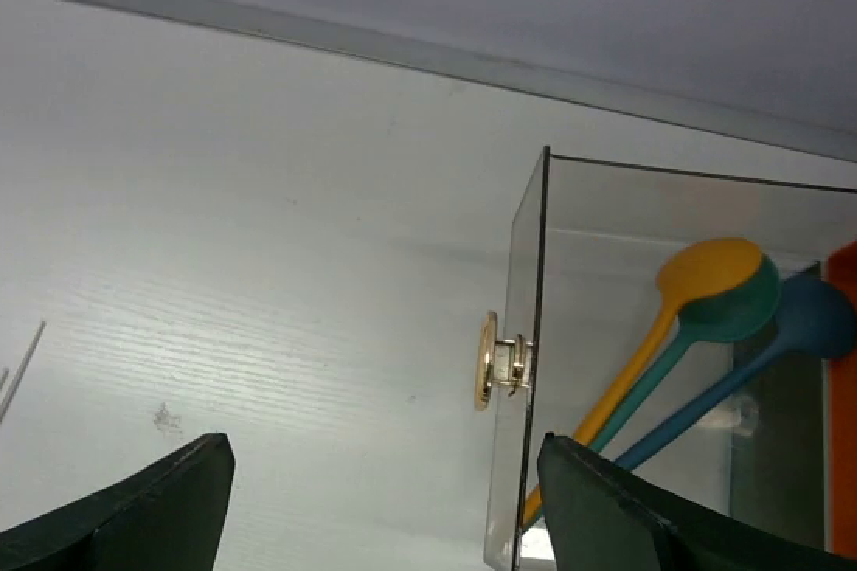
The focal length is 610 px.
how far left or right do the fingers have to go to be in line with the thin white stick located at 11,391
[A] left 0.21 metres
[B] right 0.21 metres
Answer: A
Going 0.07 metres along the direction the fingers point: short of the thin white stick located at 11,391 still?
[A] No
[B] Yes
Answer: B
